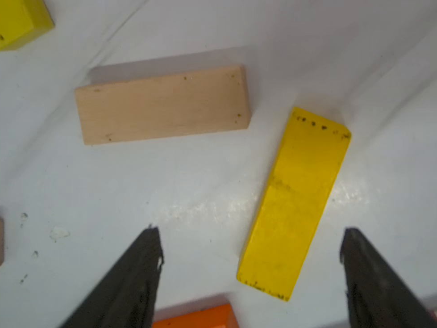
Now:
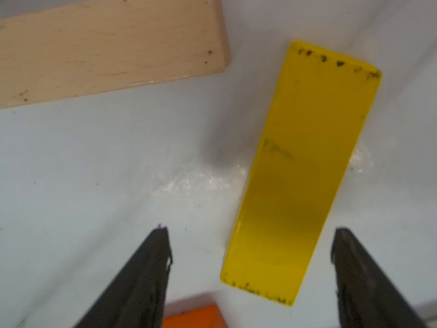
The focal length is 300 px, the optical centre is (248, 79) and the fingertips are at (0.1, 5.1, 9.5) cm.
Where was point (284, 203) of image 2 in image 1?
[284, 222]
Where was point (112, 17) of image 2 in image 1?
[175, 89]
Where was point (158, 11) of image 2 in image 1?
[206, 87]
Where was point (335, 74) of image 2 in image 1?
[320, 134]
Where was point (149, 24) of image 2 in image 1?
[200, 95]
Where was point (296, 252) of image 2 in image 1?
[292, 259]
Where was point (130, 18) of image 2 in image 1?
[187, 90]
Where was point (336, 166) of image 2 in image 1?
[321, 197]
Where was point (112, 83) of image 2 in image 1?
[171, 132]
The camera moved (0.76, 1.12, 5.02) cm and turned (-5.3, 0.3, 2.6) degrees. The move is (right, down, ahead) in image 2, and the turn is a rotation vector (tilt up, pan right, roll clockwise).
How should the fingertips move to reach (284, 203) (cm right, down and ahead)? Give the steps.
In image 1: (284, 222)
Lens distortion: small, but non-square pixels can throw off triangulation
Depth ≈ 10.3 cm
Right of the camera ≈ 1.2 cm
Down from the camera ≈ 4.0 cm
From the fingertips = (right, down, depth) − fingertips = (1.2, 4.0, 10.3) − (0.1, 5.1, 9.5) = (1.1, -1.1, 0.8) cm
Between the fingers? maybe
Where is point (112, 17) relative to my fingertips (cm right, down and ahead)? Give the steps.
In image 1: (175, 89)
Lens distortion: small
Corrected for the turn = (175, 89) rotated by (5.3, -0.3, -2.6) degrees = (173, 65)
Shift in x = 173 − 112 = 61 px
Pixels from centre = 173 − 248 = -75 px
Depth = (focal length × move right − pixels from centre × move ahead) / shift = (300 × 0.76 − (-75) × 5.02) / 61 = (228 − (-376.5)) / 61 = 604.5 / 61 = 9.9 cm
Right of the camera = (x − centre x) × depth / focal length = (112 − 248) × 9.9 / 300 = -4.5 cm
Down from the camera = (y − centre y) × depth / focal length = (17 − 79) × 9.9 / 300 = -2.0 cm
From the fingertips = (right, down, depth) − fingertips = (-4.5, -2.0, 9.9) − (0.1, 5.1, 9.5) = (-4.6, -7.1, 0.4) cm
Between the fingers? no
